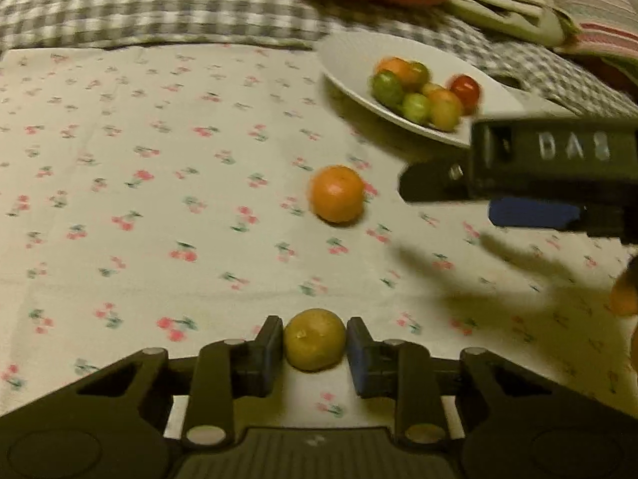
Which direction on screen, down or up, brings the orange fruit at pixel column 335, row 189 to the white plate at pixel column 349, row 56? up
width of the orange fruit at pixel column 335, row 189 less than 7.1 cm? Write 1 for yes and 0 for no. 1
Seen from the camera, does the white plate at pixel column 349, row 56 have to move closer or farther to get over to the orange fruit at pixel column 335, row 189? closer
